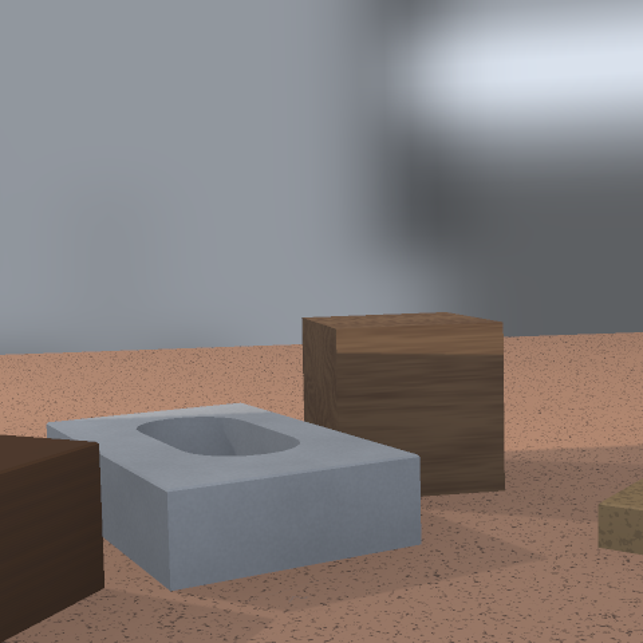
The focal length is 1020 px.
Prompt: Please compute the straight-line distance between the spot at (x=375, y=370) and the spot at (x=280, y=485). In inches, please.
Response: about 2.6 inches

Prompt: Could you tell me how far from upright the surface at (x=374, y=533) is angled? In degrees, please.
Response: about 0 deg

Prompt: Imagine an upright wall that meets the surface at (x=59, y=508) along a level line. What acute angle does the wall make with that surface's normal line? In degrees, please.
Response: about 90 deg

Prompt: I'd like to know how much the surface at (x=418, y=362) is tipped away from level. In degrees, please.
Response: about 90 deg

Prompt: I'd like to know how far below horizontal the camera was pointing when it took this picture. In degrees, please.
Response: about 4 deg

